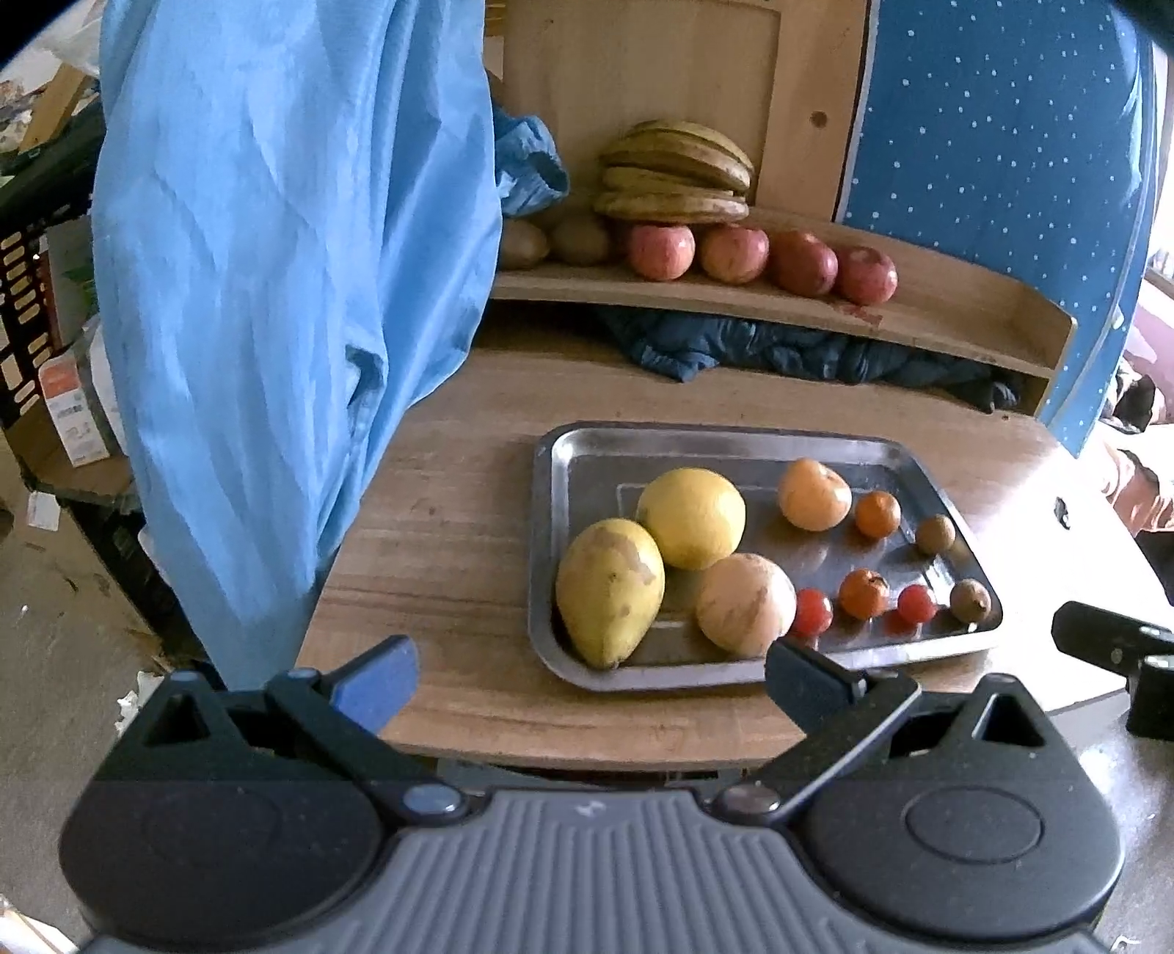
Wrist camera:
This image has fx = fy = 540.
* **the dark cloth near (x=679, y=346) distance from lens:** 454 mm.
* **the small orange near (x=878, y=511) range from camera:** 315 mm.
* **the yellow fruit near (x=609, y=584) breadth:** 50 mm.
